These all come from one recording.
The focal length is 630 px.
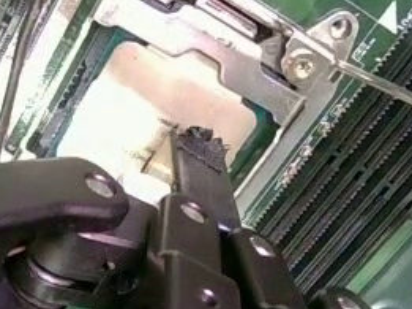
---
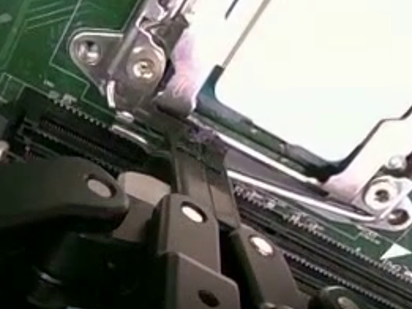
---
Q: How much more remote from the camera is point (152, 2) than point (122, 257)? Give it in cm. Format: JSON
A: {"result_cm": 3.1}
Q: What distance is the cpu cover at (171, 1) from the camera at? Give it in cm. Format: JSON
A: {"result_cm": 13.9}
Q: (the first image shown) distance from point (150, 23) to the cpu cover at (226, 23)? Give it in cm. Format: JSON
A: {"result_cm": 1.9}
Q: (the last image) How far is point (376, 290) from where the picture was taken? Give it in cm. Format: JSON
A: {"result_cm": 18.5}
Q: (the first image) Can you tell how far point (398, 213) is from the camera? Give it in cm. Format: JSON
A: {"result_cm": 19.5}
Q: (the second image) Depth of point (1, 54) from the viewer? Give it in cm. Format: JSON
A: {"result_cm": 14.7}
